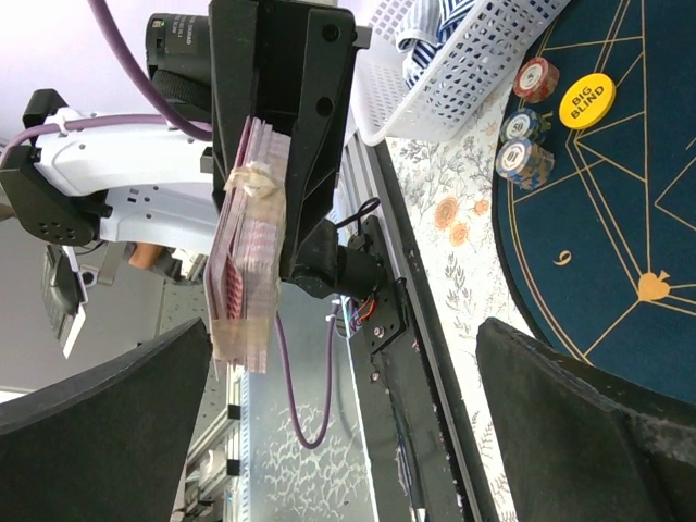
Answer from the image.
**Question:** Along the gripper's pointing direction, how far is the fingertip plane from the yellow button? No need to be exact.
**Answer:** Ignoring sideways offset, the yellow button is ahead of the fingertips along the tool axis by 12 inches.

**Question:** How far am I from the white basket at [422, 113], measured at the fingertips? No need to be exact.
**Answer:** From the fingertips, the distance to the white basket comes to 17 inches.

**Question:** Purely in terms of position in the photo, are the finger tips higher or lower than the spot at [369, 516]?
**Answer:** The finger tips are higher in the photo.

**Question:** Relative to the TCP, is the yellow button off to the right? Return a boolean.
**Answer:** True

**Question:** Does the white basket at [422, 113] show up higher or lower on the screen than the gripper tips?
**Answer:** The white basket at [422, 113] is higher in the photo.

